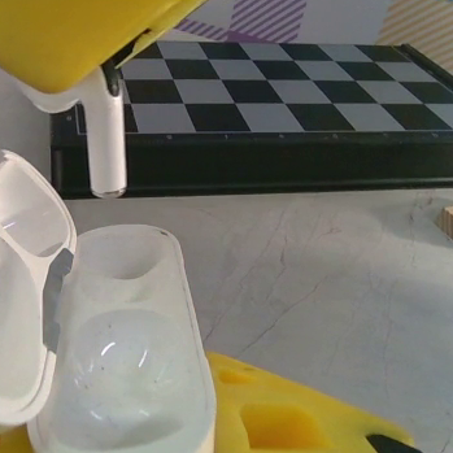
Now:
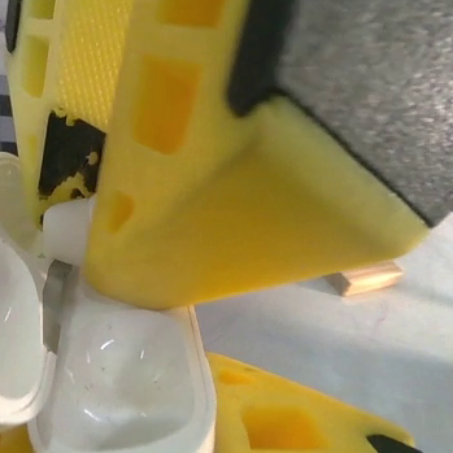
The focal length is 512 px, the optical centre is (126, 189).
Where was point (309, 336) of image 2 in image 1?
[427, 295]
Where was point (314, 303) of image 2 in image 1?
[431, 258]
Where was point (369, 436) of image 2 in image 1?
on the gripper
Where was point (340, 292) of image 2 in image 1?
out of view
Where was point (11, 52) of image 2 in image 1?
moved
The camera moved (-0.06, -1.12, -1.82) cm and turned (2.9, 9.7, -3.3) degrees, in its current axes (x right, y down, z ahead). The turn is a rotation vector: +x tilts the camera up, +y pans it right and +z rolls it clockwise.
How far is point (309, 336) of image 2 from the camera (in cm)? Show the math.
In image 1: (427, 295)
Lens distortion: small
Corrected for the turn = (427, 295) rotated by (-2.9, -9.7, 3.3) degrees = (316, 327)
Parallax in y = 327 - 336 = -9 px, too small to triangulate
Estimated depth ≈ 33.7 cm
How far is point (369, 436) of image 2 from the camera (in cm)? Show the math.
In image 1: it moves with the camera, so can't triangulate
Estimated depth ≈ 6.1 cm
